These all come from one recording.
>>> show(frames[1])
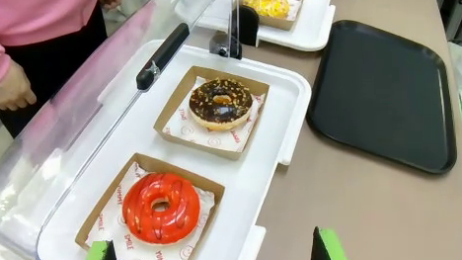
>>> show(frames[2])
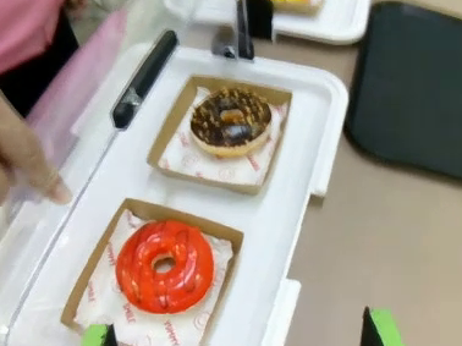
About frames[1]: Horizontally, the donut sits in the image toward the left.
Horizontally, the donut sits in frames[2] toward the left.
